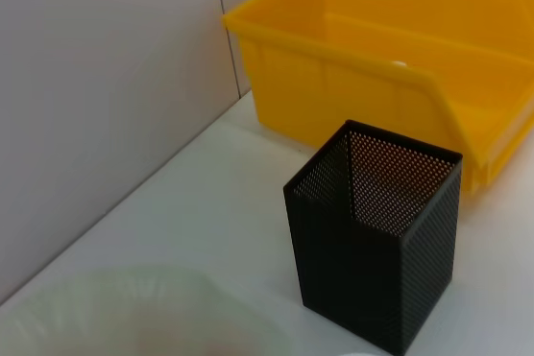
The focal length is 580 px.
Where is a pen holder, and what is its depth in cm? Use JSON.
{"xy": [374, 248], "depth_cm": 30.1}
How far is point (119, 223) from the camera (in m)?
0.483
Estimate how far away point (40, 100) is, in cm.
41.2
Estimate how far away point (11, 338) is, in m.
0.365
